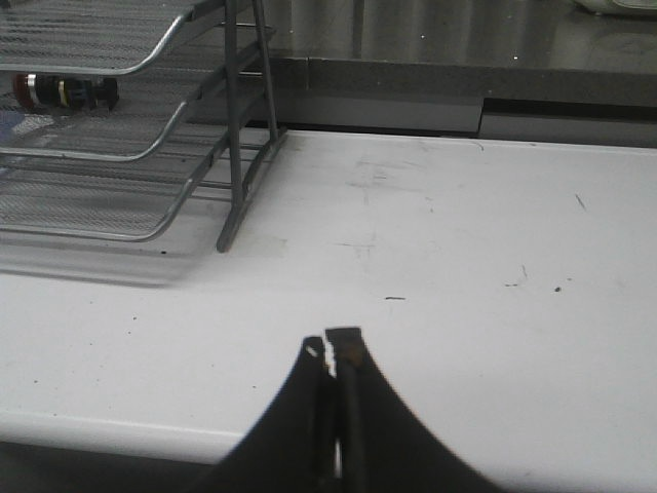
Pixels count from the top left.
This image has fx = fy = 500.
the rack at (155, 51) depth from viewpoint: 341mm
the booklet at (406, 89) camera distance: not in frame
